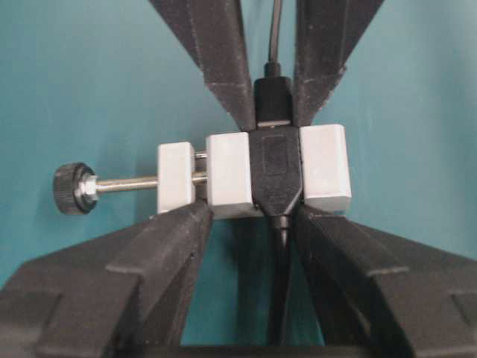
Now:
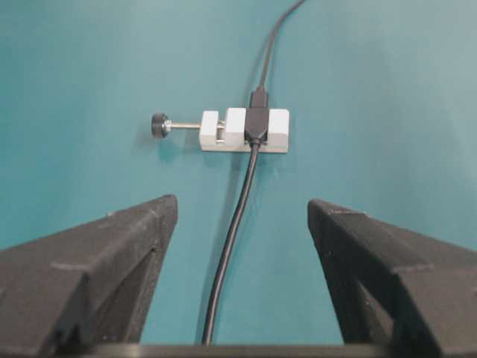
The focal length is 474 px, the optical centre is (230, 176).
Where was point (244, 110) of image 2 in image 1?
[244, 138]
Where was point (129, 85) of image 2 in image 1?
[25, 77]
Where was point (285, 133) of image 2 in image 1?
[343, 194]
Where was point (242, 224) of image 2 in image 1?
out of view
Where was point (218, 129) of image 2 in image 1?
[196, 185]
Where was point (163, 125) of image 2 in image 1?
[80, 193]
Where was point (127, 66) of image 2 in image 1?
[20, 36]
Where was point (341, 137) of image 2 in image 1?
[454, 165]
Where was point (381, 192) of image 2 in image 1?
out of view
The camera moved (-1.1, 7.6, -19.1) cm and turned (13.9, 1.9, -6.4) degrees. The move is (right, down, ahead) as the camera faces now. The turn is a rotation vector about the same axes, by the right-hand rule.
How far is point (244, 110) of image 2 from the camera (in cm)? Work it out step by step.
Match in image 1: (244, 138)
Lens distortion: small
Corrected for the turn = (244, 138) rotated by (-13.9, -1.9, 6.4) degrees = (226, 254)
Shift in y = 254 - 110 = 144 px
Pixels from centre = 254 - 176 = 78 px
Depth = (focal length × move down - pixels from centre × move ahead) / shift = (474 × 7.6 - 78 × (-19.1)) / 144 = (3602.4 - (-1489.8)) / 144 = 5092.2 / 144 = 35.4 cm
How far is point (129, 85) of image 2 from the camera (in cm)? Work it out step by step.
Match in image 1: (25, 77)
Lens distortion: small
Corrected for the turn = (25, 77) rotated by (-13.9, -1.9, 6.4) degrees = (18, 170)
Shift in x = 18 - 129 = -111 px
Pixels from centre = 18 - 230 = -212 px
Depth = (focal length × move right - pixels from centre × move ahead) / shift = (474 × (-1.1) - (-212) × (-19.1)) / (-111) = (-521.4 - 4049.2) / (-111) = -4570.6 / (-111) = 41.2 cm
